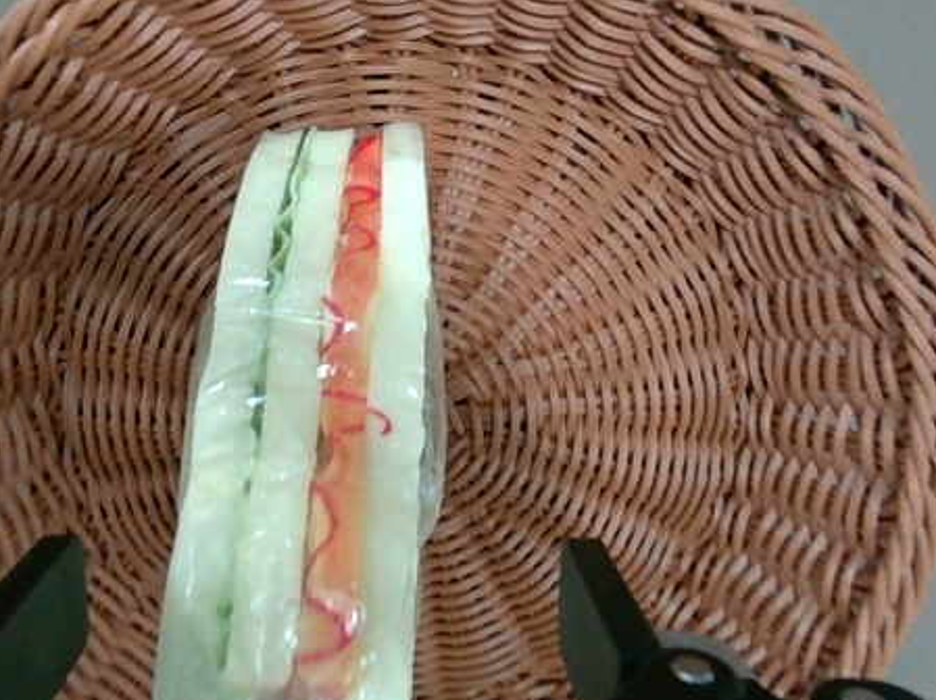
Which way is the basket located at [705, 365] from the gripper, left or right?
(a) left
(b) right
b
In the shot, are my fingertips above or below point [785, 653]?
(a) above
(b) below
a
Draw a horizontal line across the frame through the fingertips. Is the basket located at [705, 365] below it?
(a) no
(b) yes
a
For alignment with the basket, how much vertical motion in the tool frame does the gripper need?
Up 1.5 centimeters
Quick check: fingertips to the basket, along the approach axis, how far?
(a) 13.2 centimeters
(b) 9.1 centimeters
b
